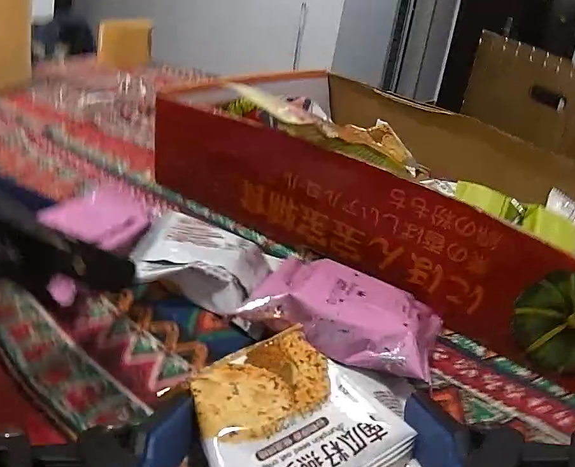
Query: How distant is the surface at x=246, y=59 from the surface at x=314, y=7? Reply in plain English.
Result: Somewhere around 615 mm.
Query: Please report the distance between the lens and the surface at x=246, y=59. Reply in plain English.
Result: 3042 mm or so.
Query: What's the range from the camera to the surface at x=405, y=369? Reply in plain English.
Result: I'd say 179 mm.
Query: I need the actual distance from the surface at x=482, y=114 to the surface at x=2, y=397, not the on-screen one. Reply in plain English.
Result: They're about 1109 mm apart.
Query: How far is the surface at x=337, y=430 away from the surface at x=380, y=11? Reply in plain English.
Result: Approximately 3343 mm.
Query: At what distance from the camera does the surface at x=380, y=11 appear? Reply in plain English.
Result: Approximately 2990 mm.
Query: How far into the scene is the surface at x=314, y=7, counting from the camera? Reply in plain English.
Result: Somewhere near 2655 mm.
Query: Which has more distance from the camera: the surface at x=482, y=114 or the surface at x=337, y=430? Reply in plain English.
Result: The surface at x=482, y=114.
